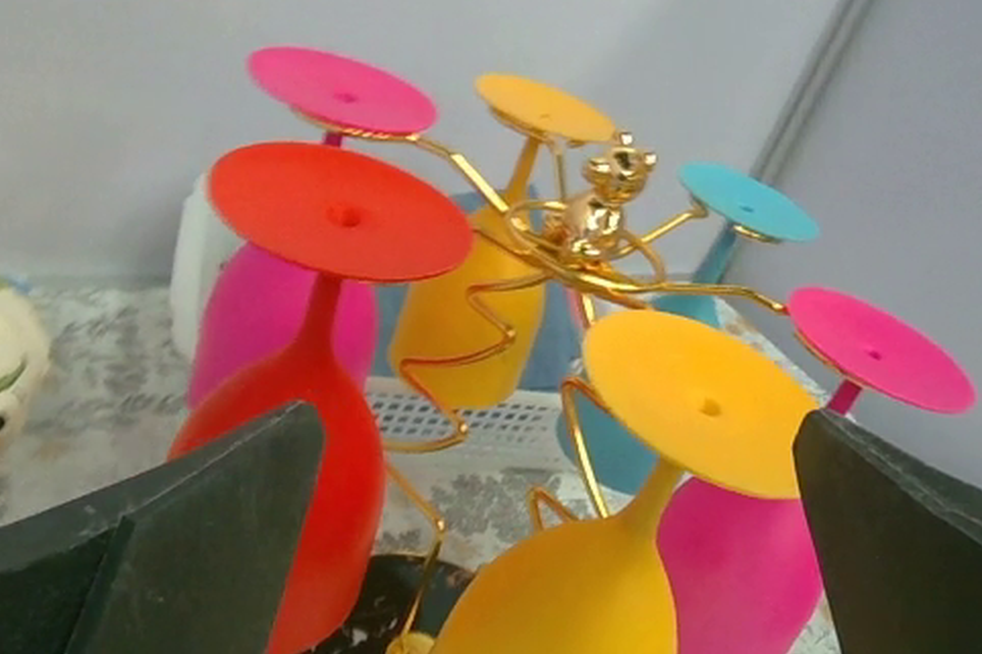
<question>whats the distance to the pink bowl at (257, 306) from the gripper fingers
[centimetres] Leave out the unit.</question>
<answer>23</answer>
